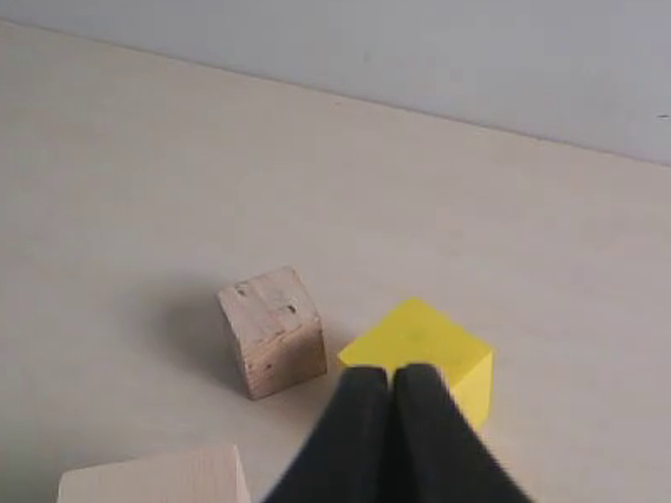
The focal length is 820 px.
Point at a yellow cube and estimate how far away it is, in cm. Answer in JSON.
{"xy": [418, 334], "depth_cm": 45.1}
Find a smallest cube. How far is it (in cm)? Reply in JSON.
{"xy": [272, 317], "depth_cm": 48.2}
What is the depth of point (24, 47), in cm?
85.1
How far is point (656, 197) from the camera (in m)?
0.621
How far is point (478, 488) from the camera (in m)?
0.083
